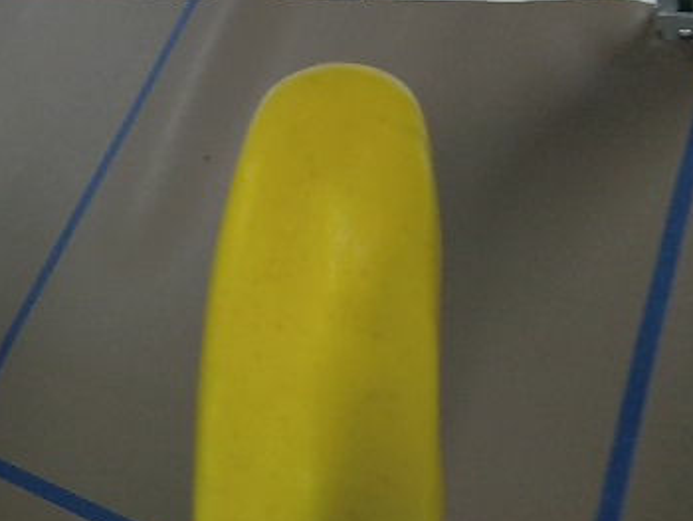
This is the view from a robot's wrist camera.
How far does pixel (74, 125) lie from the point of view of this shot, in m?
Roughly 0.711 metres from the viewpoint.
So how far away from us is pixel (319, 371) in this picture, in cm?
About 13.4 centimetres from the camera.
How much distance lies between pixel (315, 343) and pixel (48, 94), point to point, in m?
That's roughly 0.673 metres.
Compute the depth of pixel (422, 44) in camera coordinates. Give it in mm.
622 millimetres or so.
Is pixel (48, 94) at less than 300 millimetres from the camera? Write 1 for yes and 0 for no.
0
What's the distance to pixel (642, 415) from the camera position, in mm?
Depth: 461 millimetres.
